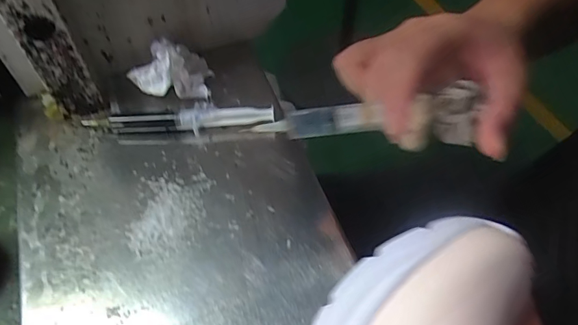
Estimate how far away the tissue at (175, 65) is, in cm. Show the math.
Edges: (126, 73), (214, 73)
Physical size ≈ 8.1 cm
Size in pixels = 214 - 126 = 88 px
Focal length ≈ 450 px
Depth = focal length · physical size / size in pixels = 450 · 8.1 / 88 = 41.4 cm
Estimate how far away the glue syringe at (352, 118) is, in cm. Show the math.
Edges: (251, 128), (472, 138)
Physical size ≈ 12.9 cm
Size in pixels = √((472 - 251)² + (138 - 128)²) = 221 px
Depth = focal length · physical size / size in pixels = 450 · 12.9 / 221 = 26.3 cm
